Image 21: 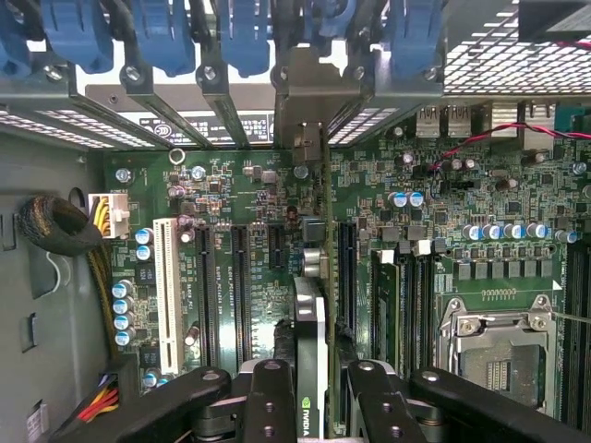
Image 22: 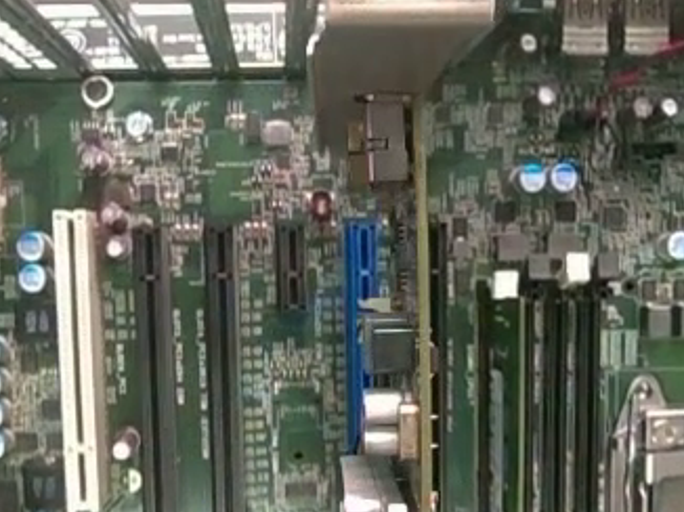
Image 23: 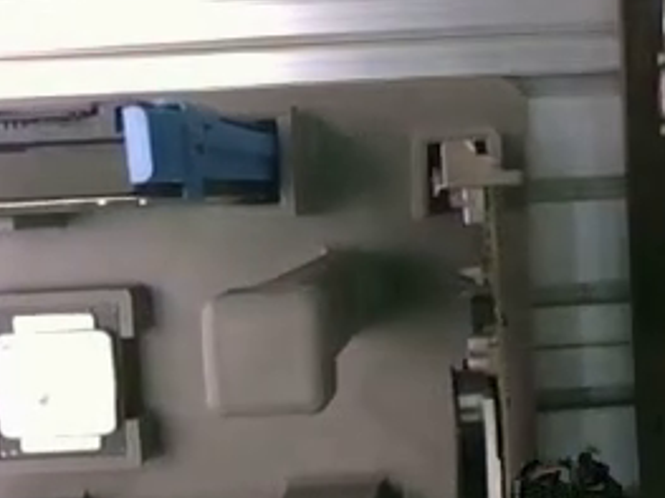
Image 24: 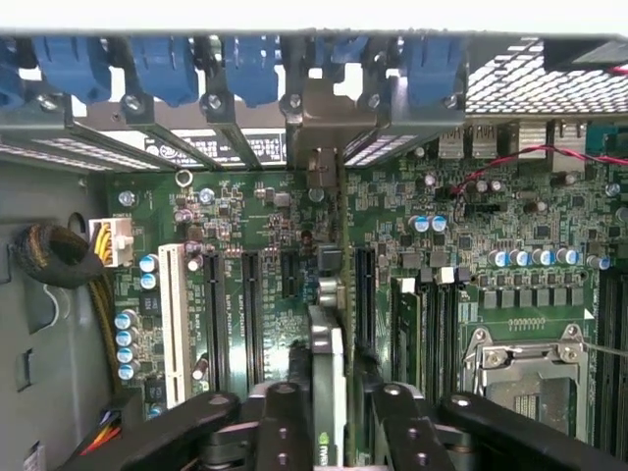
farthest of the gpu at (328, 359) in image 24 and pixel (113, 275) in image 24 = pixel (113, 275) in image 24
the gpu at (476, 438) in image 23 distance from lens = 12in
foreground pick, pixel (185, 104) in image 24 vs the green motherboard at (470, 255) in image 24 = pixel (185, 104) in image 24
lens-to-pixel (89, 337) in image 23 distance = 15in
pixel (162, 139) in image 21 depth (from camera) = 7in
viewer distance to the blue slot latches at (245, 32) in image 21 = 3in
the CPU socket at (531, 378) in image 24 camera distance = 9in
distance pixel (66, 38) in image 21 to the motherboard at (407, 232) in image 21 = 7in
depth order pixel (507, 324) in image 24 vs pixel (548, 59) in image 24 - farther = pixel (507, 324) in image 24
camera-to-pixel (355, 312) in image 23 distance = 15in
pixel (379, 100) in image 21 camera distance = 4in
